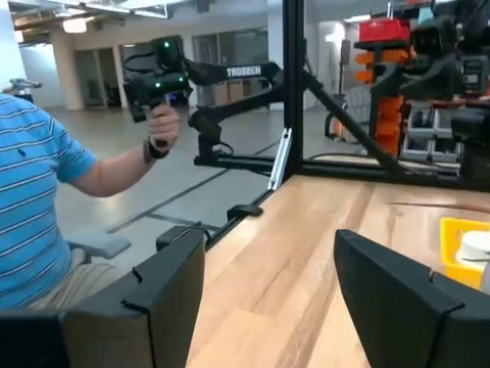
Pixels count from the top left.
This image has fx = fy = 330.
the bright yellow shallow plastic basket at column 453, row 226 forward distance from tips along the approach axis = 0.251 meters
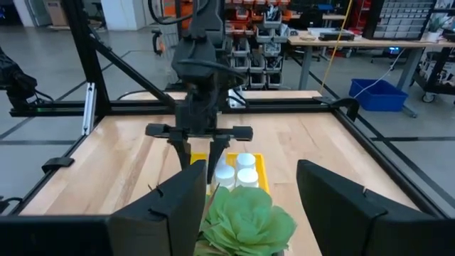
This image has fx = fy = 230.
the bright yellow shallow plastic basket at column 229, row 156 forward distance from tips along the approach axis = 0.332 meters
